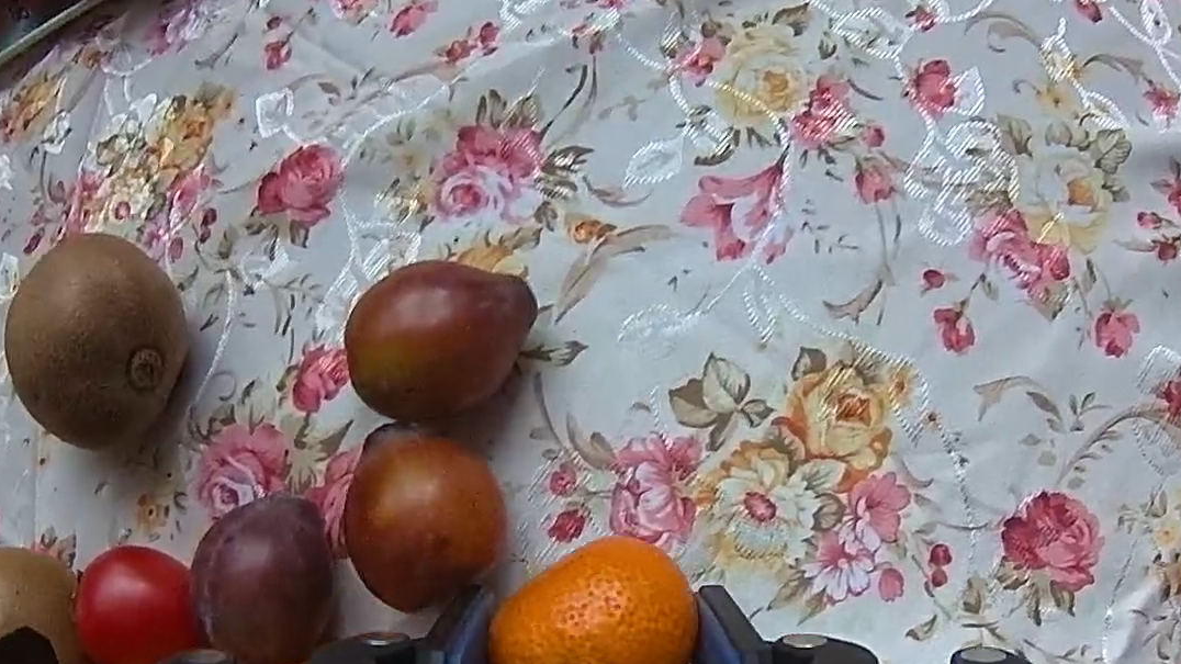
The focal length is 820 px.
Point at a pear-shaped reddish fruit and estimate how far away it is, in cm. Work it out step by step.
Pixel: (431, 340)
Opposite edges: (347, 322), (515, 361)
Span in the image = sqrt((515 - 347)^2 + (361 - 322)^2) = 172 px
Real span: about 3.7 cm
Distance = focal length * real span / span in the image = 820 * 3.7 / 172 = 17.6 cm
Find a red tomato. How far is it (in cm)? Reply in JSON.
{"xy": [133, 597], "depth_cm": 16.5}
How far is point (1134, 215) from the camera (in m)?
0.176
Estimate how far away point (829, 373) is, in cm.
17.9
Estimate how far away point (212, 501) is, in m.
0.190
